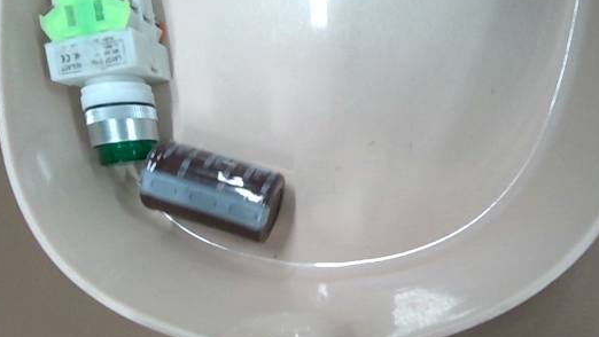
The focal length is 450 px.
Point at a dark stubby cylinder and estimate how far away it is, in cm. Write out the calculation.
Pixel: (212, 191)
Endpoints: (200, 223), (221, 156)
Size in the image = sqrt((221 - 200)^2 + (223 - 156)^2) = 70 px
Physical size: about 2.9 cm
Depth = focal length * physical size / size in the image = 450 * 2.9 / 70 = 18.6 cm
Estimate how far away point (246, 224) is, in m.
0.181
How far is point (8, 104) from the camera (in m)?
0.158
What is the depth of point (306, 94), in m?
0.194
